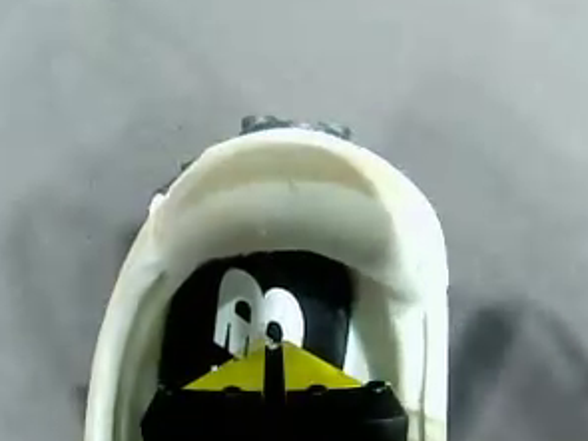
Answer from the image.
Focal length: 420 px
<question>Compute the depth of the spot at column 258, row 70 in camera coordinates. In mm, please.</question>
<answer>181 millimetres</answer>
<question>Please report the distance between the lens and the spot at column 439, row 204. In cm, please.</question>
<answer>18.7 centimetres</answer>
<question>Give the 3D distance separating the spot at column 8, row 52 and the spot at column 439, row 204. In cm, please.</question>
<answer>22.2 centimetres</answer>
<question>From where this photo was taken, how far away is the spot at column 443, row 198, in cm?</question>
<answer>18.8 centimetres</answer>
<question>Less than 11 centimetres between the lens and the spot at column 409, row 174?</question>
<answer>No</answer>
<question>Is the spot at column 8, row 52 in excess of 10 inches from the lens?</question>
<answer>No</answer>
